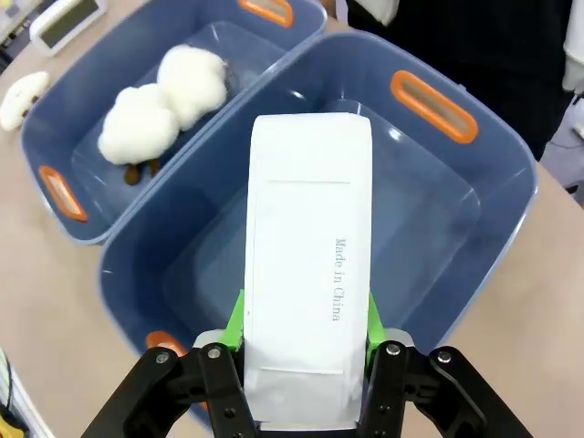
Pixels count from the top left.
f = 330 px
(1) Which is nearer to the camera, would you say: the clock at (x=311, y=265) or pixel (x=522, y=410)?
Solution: clock at (x=311, y=265)
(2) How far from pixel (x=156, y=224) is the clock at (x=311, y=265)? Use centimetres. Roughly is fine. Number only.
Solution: 16
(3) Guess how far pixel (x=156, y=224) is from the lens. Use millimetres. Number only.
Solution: 234
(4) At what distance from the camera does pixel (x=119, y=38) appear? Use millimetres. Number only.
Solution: 285
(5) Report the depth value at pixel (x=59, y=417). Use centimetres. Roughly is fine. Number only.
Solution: 26
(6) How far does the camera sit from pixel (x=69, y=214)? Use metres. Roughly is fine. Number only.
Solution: 0.23
